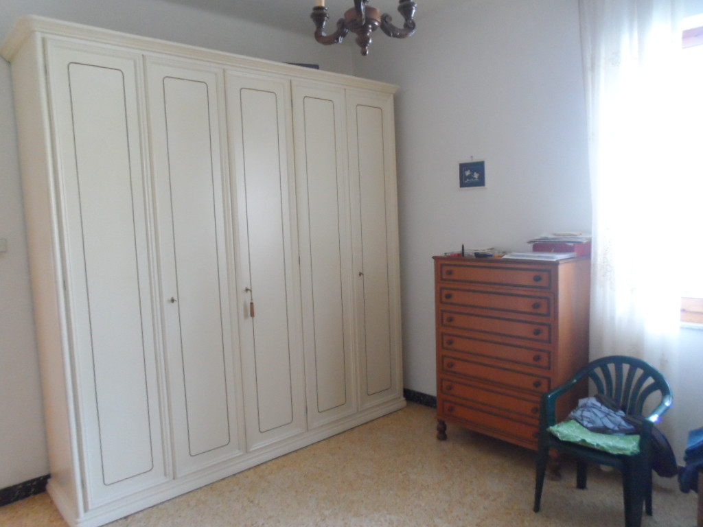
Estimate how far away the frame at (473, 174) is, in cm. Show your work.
Endpoints: (472, 161), (472, 188)
Real size: about 18.9 cm
Apparent size = 188 - 161 = 27 px
Focal length: about 510 px
Distance from the camera = focal length * real size / apparent size = 510 * 18.9 / 27 = 357.0 cm
